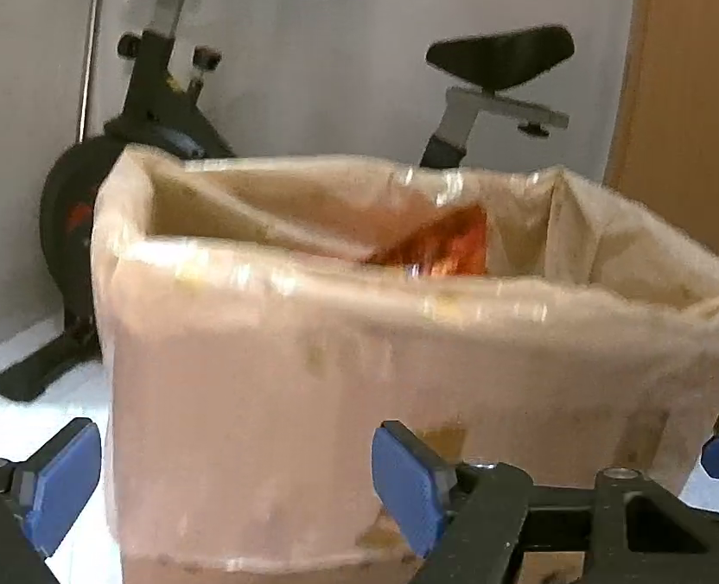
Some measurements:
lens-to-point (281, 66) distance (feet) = 4
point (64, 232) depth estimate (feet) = 4
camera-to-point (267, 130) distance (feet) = 5
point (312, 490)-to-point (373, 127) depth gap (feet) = 4
